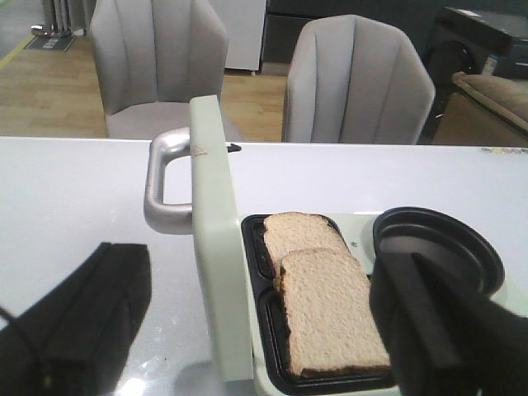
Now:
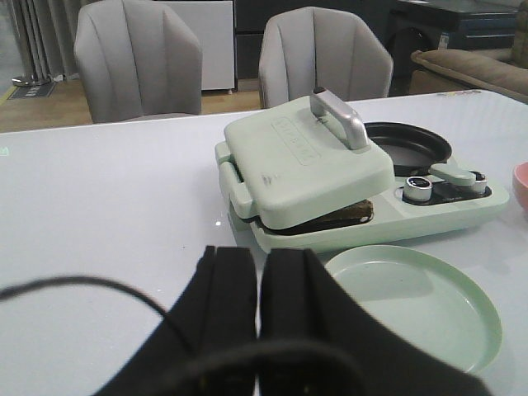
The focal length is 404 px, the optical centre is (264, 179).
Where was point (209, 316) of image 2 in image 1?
on the gripper
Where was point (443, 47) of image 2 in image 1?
[488, 71]
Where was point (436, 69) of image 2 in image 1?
[477, 97]
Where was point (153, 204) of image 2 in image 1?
hidden
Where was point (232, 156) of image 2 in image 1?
hidden
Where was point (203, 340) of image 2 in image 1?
on the gripper
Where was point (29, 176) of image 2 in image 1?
[6, 212]
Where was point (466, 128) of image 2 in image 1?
[512, 206]
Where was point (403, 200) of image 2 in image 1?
hidden
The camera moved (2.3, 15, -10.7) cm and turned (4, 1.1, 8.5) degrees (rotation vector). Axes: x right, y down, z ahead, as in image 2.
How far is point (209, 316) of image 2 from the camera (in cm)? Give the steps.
Match in image 1: it moves with the camera, so can't triangulate
Estimated depth ≈ 8.2 cm
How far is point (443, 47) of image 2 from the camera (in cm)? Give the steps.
Match in image 1: (488, 71)
Lens distortion: small
Corrected for the turn = (488, 71) rotated by (-4, -1.1, -8.5) degrees = (458, 71)
Disparity in y = 71 − 47 = 24 px
Pixels from centre = 71 − 179 = -108 px
Depth = (focal length × move down − pixels from centre × move ahead) ÷ disparity = (404 × 15 − (-108) × (-10.7)) ÷ 24 = (6060 − 1155.6) ÷ 24 = 4904.4 ÷ 24 = 204.3 cm
